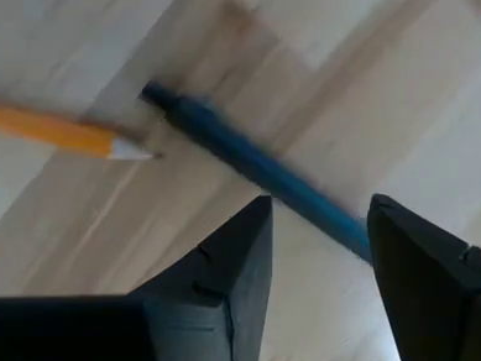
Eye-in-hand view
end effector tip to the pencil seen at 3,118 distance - 9 cm
